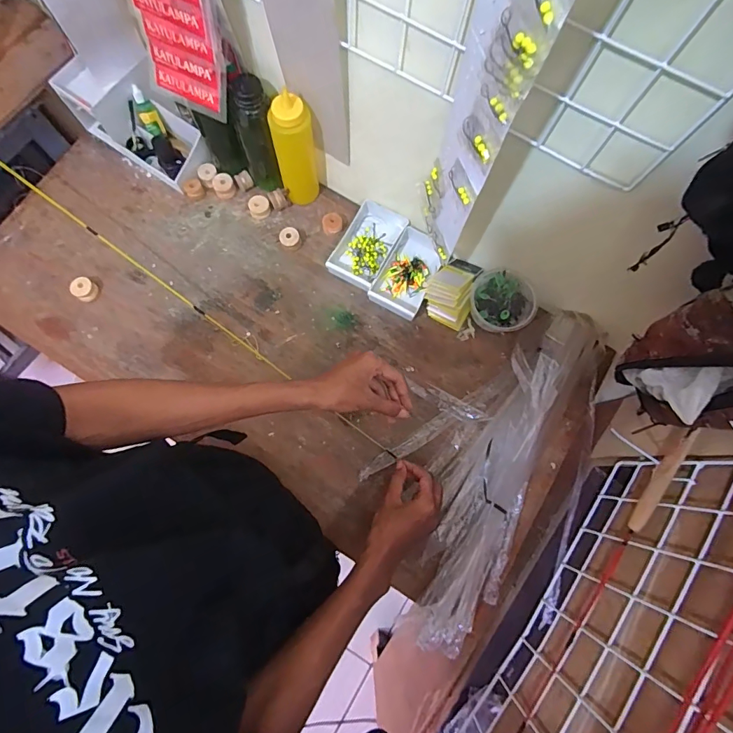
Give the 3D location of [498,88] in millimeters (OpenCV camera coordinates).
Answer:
(106, -224, 345)

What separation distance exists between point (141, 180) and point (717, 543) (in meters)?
0.93

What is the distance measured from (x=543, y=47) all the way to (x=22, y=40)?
33.34 inches

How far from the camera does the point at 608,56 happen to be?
35.6cm

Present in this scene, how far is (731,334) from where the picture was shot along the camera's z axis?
1.031 feet

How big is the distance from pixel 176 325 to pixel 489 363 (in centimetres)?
50.5

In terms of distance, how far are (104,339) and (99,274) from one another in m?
0.12

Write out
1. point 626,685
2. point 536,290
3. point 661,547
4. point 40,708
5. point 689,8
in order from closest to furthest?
1. point 40,708
2. point 689,8
3. point 626,685
4. point 661,547
5. point 536,290

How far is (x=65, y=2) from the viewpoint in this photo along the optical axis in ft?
1.85

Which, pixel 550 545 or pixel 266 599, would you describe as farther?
pixel 550 545

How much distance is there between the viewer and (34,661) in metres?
0.20

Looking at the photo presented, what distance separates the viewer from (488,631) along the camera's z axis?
674mm

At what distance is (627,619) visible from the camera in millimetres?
455

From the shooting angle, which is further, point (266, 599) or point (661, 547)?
point (661, 547)

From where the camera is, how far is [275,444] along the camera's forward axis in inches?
25.33

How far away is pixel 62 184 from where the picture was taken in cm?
72.1

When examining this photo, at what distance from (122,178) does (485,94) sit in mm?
639

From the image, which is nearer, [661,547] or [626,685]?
[626,685]

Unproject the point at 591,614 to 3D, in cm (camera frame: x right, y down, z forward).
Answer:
(26.4, 29.2, 50.7)

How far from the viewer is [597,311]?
64.5 cm

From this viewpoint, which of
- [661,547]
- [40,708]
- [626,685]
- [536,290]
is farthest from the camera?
[536,290]

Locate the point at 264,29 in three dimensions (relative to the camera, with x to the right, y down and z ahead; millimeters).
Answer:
(-132, -433, 543)

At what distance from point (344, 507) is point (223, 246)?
1.534ft
